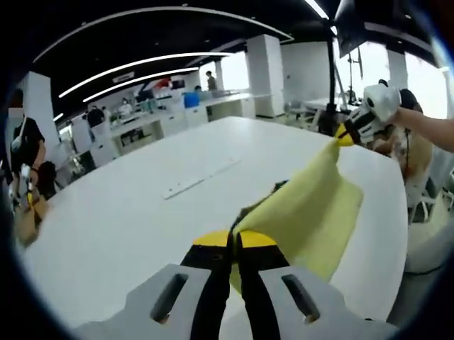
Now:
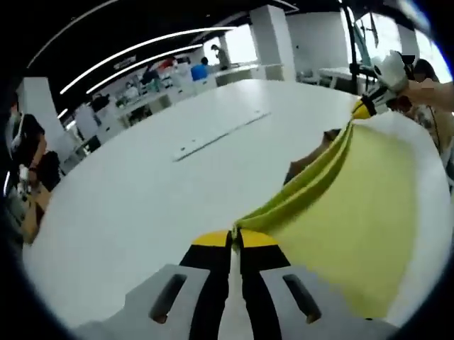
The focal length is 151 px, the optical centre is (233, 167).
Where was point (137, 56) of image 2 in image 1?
[135, 72]
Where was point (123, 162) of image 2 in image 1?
[122, 190]
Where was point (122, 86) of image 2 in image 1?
[118, 101]
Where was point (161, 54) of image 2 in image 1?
[158, 73]
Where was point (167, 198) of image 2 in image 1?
[159, 226]
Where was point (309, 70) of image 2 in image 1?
[297, 102]
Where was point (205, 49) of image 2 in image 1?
[200, 73]
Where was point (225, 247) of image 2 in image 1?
on the gripper
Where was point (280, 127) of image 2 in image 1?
[245, 177]
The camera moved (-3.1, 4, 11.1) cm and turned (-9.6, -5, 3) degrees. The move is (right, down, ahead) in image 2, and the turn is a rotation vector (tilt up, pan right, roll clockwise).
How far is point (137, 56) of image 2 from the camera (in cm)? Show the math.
Same point in image 1: (135, 72)
Lens distortion: too large to triangulate
Estimated depth ≈ 372.2 cm
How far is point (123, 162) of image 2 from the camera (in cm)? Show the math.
Same point in image 1: (122, 190)
Lens distortion: too large to triangulate
Estimated depth ≈ 34.2 cm
